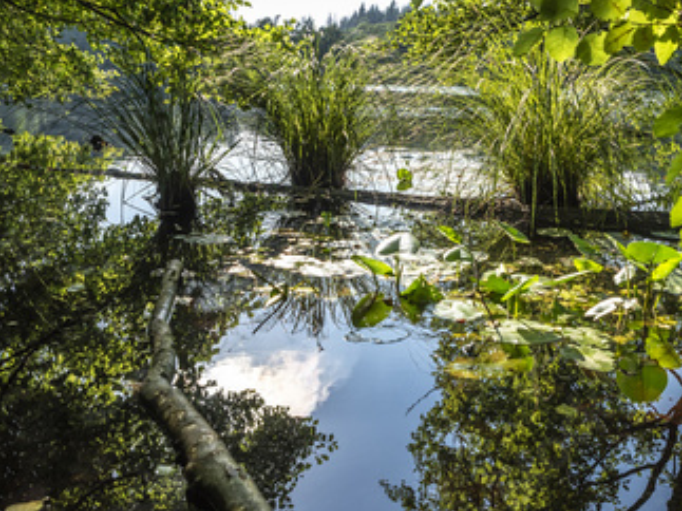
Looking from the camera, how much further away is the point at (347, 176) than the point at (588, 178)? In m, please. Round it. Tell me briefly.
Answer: About 1.6 meters.
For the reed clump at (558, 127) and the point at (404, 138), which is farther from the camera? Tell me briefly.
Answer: The point at (404, 138) is deeper.
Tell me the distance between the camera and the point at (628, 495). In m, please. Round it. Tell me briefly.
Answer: I'd say 1.9 meters.
